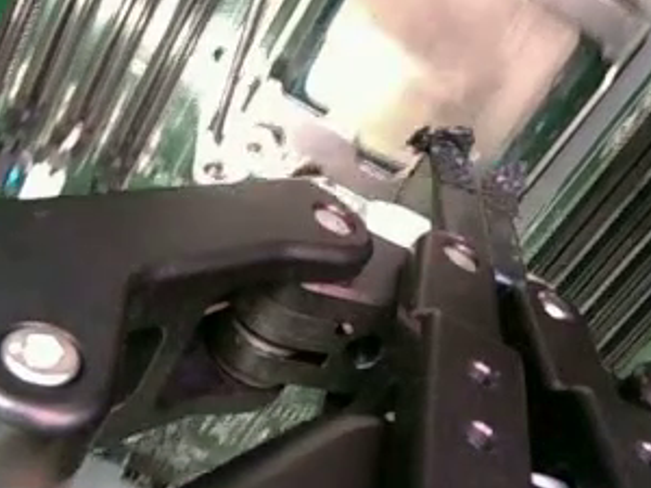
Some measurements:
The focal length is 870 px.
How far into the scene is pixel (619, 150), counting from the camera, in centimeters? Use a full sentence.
Along the camera's viewing axis, pixel (619, 150) is 17.9 centimeters out.
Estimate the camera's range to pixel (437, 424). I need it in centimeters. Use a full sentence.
Pixel (437, 424) appears at a camera distance of 8.0 centimeters.
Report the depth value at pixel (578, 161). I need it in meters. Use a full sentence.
In camera coordinates, pixel (578, 161) has a depth of 0.180 meters.
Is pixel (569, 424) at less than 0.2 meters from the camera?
Yep.
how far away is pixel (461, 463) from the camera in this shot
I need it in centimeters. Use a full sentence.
Along the camera's viewing axis, pixel (461, 463) is 7.6 centimeters out.
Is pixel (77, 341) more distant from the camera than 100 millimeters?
Nope.
